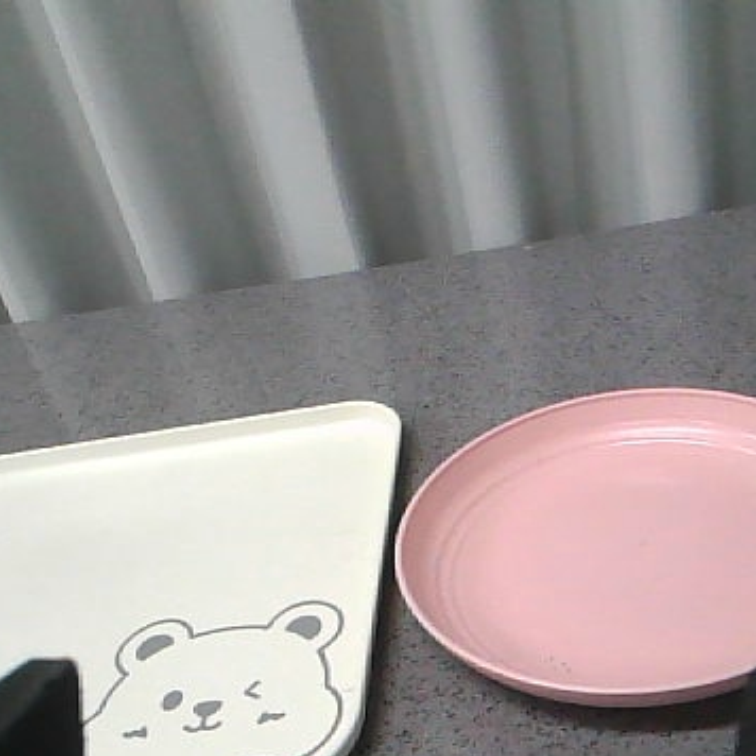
<question>If the gripper moves 130 millimeters in the direction it points, is it still short of the pink plate at (x=638, y=546), or not? Write 1 for yes and 0 for no.</question>
<answer>1</answer>
<question>How much do the fingers need to go left or right to get in line with the pink plate at (x=638, y=546)? Tell me briefly.</question>
<answer>Around 96 millimeters right.</answer>
